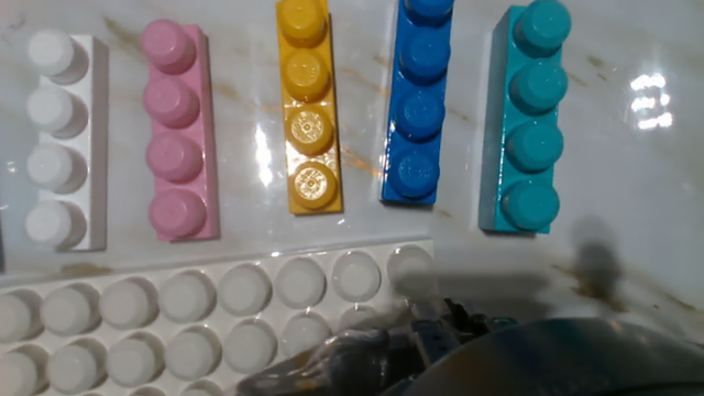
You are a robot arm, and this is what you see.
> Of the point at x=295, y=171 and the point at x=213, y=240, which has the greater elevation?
The point at x=295, y=171.
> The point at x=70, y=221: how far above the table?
0.033 m.
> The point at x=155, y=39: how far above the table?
0.038 m.
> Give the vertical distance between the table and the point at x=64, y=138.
0.021 m.
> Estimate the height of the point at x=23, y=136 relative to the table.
0.000 m.
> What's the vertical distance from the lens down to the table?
0.315 m.
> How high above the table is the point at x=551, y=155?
0.056 m.
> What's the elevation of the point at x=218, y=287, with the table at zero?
0.037 m.
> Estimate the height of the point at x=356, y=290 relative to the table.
0.040 m.
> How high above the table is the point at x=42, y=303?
0.039 m.
